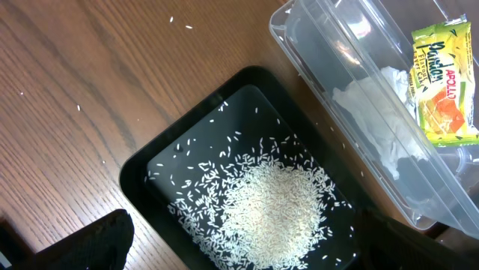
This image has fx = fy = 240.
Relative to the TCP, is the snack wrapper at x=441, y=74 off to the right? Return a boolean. true
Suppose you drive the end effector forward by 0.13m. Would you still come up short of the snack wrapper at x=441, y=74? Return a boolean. true
